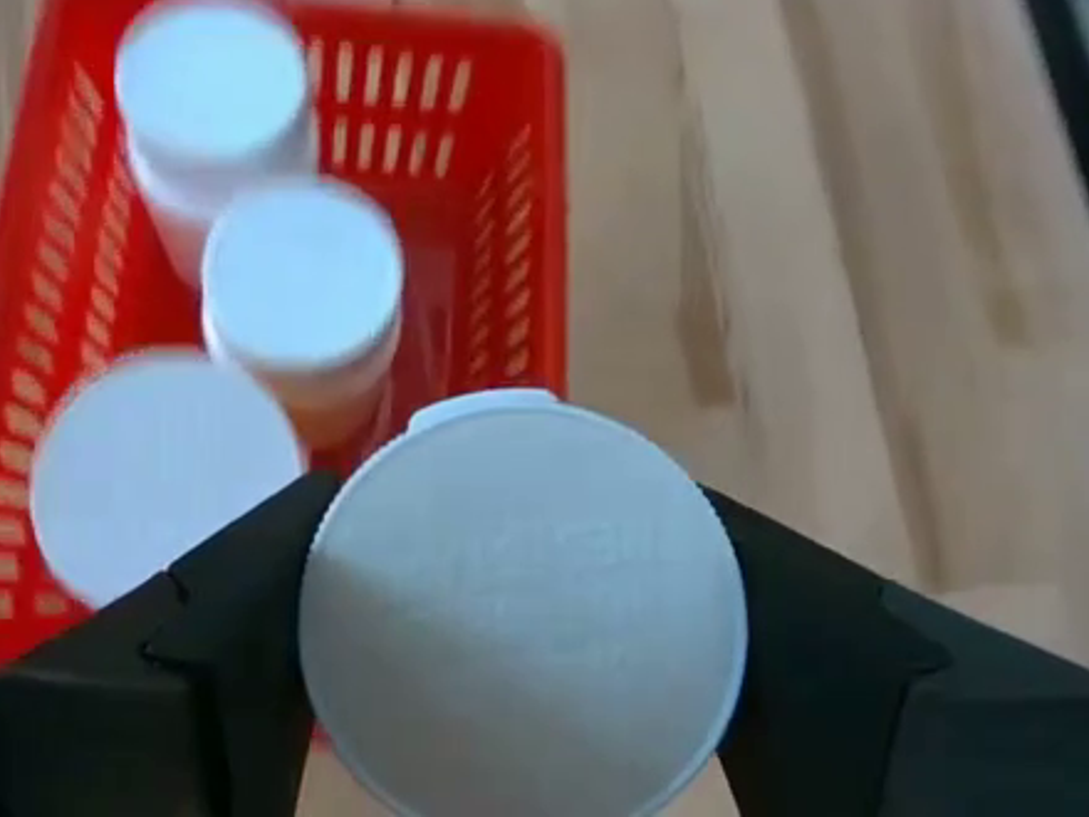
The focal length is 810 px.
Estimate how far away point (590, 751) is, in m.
0.076
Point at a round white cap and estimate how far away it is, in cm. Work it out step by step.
Position in the image: (300, 273)
Endpoints: (201, 276), (402, 276)
Apparent size = 402 - 201 = 201 px
True size: about 3.5 cm
Distance from the camera = focal length * true size / apparent size = 810 * 3.5 / 201 = 14.1 cm
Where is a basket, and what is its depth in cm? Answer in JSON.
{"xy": [439, 85], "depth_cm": 19.4}
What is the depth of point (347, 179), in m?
0.220
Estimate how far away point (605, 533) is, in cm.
7.8
